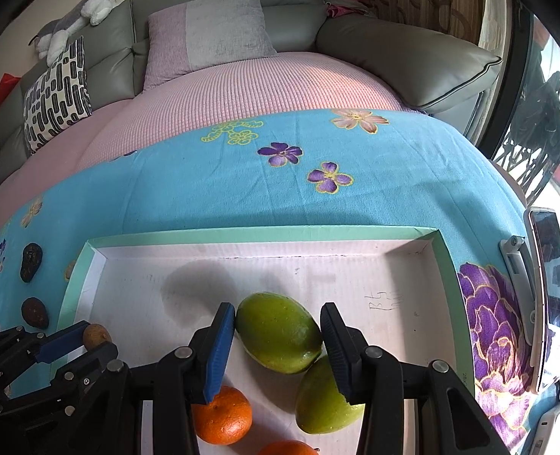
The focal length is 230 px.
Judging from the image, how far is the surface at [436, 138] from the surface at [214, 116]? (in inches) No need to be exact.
14 in.

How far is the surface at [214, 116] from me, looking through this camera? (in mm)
351 mm.

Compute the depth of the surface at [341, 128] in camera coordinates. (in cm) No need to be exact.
27 cm.

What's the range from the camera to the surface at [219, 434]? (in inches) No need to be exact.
3 in.

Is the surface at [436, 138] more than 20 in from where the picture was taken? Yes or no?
No.

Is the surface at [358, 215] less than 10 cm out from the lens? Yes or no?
No.

